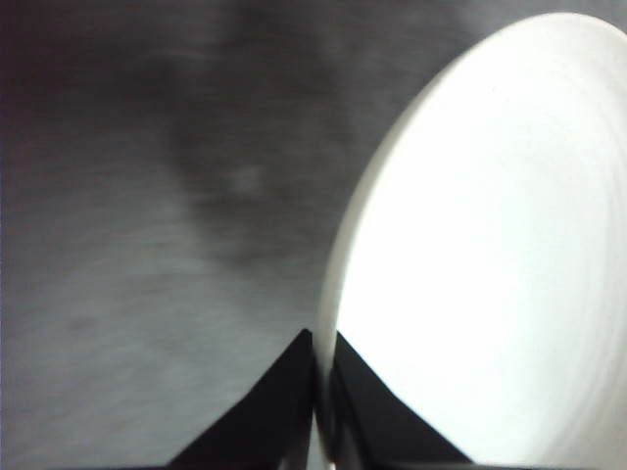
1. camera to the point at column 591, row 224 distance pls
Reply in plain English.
About 195 mm from the camera.
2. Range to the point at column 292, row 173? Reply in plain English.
217 mm.
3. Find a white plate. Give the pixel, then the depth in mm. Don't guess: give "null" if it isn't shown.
column 469, row 264, 154 mm
